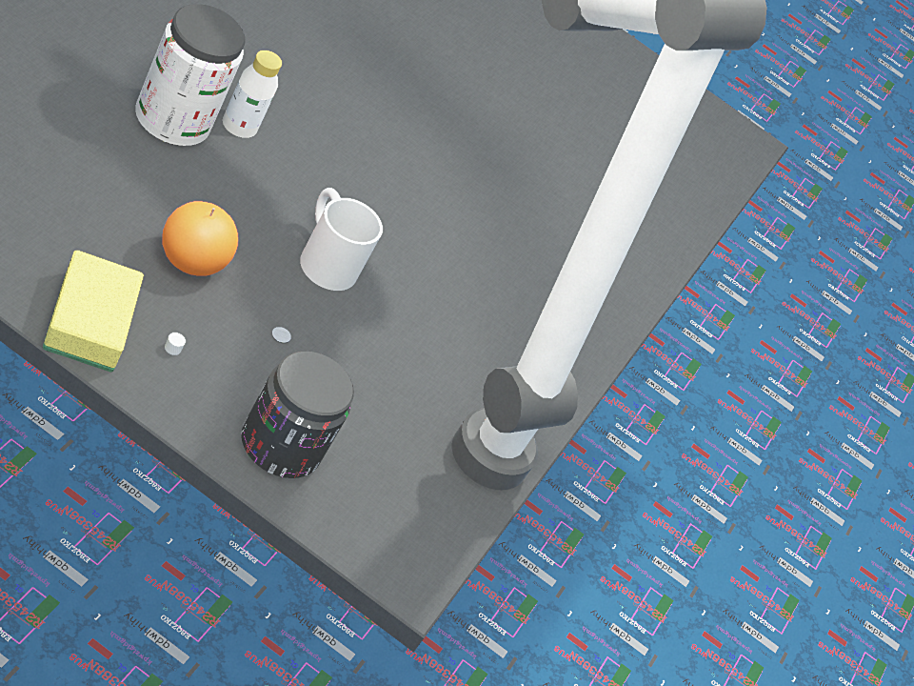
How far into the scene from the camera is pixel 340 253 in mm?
2083

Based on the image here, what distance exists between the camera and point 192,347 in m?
1.987

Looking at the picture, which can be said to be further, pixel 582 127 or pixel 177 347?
pixel 582 127

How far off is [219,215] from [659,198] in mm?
681

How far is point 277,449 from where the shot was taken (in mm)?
1888

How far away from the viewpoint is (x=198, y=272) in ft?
6.642

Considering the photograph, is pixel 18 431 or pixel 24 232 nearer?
pixel 24 232

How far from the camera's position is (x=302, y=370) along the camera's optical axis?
1.878 metres

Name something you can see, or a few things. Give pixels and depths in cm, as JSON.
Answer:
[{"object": "mug", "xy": [340, 241], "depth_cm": 207.2}, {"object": "sponge", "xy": [93, 312], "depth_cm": 191.4}]

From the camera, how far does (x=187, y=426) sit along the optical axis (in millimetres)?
1916

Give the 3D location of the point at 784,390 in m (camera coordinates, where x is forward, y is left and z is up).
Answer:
(3.786, -0.640, -0.092)

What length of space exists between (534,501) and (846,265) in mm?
1165

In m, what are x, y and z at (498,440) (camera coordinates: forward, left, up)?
(1.999, -0.043, -0.101)

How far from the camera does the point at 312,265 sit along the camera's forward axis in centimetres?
210.9

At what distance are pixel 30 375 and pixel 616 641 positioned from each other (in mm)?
1044

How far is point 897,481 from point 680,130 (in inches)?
84.23

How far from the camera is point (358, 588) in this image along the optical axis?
1.873m

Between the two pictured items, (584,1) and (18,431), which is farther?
(18,431)
